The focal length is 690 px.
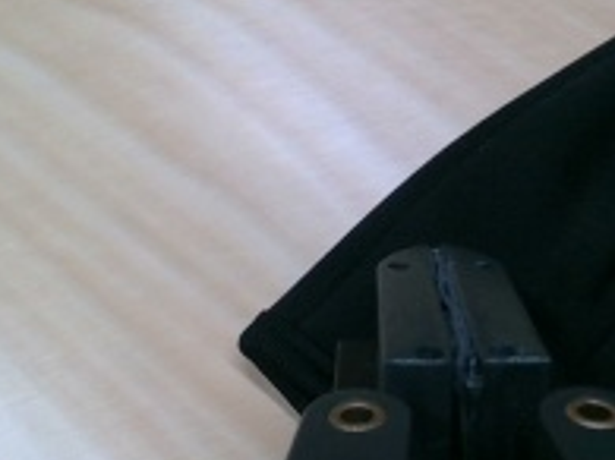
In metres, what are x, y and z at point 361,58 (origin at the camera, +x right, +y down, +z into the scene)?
(0.011, -0.035, 0.142)

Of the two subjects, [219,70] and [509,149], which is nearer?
[509,149]

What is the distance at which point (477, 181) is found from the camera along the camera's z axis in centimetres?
11.4

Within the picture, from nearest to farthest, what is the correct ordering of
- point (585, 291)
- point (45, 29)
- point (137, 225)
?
point (585, 291)
point (137, 225)
point (45, 29)

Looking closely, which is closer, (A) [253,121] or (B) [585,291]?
(B) [585,291]

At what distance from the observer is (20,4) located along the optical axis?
0.157 metres

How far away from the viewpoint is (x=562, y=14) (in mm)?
143

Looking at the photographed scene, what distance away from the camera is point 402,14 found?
0.146m

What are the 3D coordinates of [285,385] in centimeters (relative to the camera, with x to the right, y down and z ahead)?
(-0.3, 2.5, 10.9)

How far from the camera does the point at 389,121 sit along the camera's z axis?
0.444 feet

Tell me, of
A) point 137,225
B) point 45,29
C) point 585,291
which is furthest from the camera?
point 45,29

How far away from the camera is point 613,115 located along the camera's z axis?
0.396 ft

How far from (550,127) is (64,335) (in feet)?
0.304

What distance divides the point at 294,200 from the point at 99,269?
3.8 centimetres

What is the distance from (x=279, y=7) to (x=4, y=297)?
80mm

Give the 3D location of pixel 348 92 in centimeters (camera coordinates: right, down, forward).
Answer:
(0.9, -2.8, 13.9)

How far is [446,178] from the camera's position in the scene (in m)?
0.115

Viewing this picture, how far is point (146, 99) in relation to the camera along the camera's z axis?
0.143m

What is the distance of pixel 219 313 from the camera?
4.80 inches

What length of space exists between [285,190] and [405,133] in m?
0.026

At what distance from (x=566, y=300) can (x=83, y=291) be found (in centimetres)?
8.3

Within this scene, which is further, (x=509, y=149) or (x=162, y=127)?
(x=162, y=127)

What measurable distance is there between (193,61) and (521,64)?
0.222 ft
